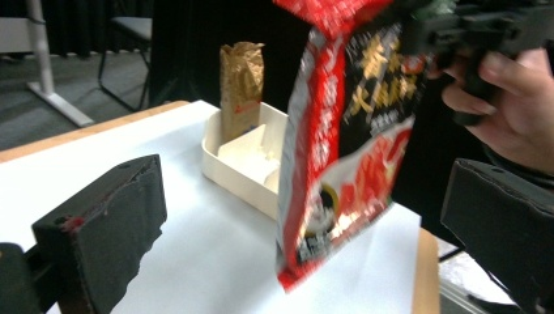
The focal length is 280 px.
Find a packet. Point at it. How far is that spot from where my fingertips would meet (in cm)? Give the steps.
Where the fingertips would meet: pixel (301, 176), depth ≈ 11.4 cm
Packet: pixel (241, 59), depth ≈ 39.2 cm
Ahead = object depth - fingertip depth = 39.2 - 11.4 = 27.8 cm
Right of the fingertips ≈ -6.0 cm
Down from the fingertips ≈ -14.3 cm
Straight-line distance = √(ahead² + right² + down²) = √(27.8² + (-6.0)² + (-14.3)²) = 31.8 cm
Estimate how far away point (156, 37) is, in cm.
134.2
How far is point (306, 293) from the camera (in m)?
0.31
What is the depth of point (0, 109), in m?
1.36
